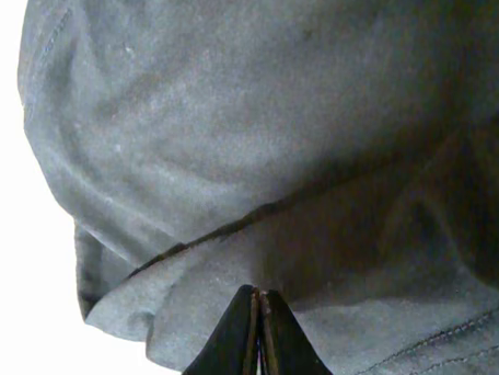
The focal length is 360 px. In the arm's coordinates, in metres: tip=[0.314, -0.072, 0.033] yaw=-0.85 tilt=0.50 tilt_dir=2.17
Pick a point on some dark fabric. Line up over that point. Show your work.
Dark fabric: at (385, 106)
Where the gripper would land: (291, 262)
Gap right in the image ≈ 0.019 m
Gap up in the image ≈ 0.049 m
Image right, in the arm's axes = (cos(yaw), sin(yaw)) = (cos(-0.85), sin(-0.85)) = (0.660, -0.751)
Image up, in the arm's axes = (-sin(yaw), cos(yaw)) = (0.751, 0.660)
Move = gap right × image right + gap up × image up = 0.019 × (0.660, -0.751) + 0.049 × (0.751, 0.660) = (0.049, 0.018) m
Target = tip + move = (0.314, -0.072) + (0.049, 0.018) = (0.363, -0.054) m
Distance to move = √(0.049² + 0.018²) = 0.052 m
Lined up already (within 0.02 m)? 0.052 ≥ 0.02, so no
